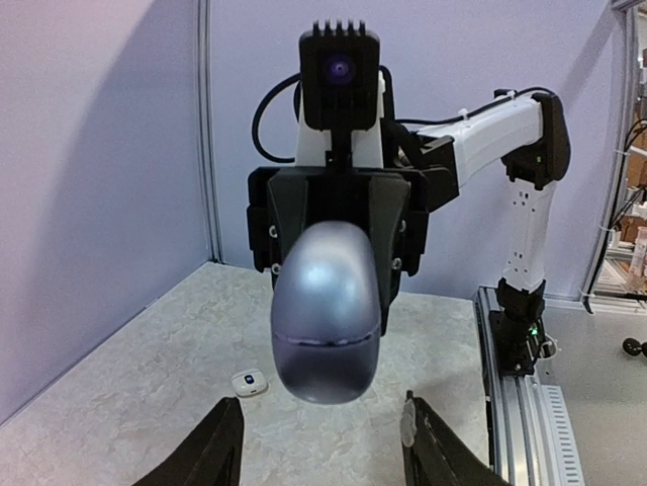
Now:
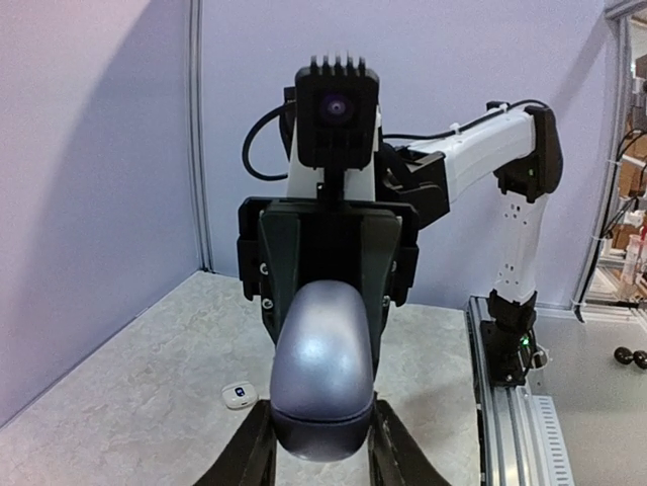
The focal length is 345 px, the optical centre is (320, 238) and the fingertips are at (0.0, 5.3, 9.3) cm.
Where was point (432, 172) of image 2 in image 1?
[441, 155]
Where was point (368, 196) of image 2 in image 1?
[376, 163]
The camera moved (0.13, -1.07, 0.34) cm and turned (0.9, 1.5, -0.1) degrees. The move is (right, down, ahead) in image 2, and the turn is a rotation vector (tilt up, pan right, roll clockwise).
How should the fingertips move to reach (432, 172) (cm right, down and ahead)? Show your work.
Same point in image 1: (441, 155)
Lens distortion: too large to triangulate
Depth by eye: about 28.3 cm
Right of the camera: about 9.6 cm
Down from the camera: about -5.6 cm
From the fingertips = (right, down, depth) - fingertips = (9.6, -5.6, 28.3) - (0.0, 5.3, 9.3) = (9.6, -10.9, 19.0) cm
Is that point where the fingertips would close? no
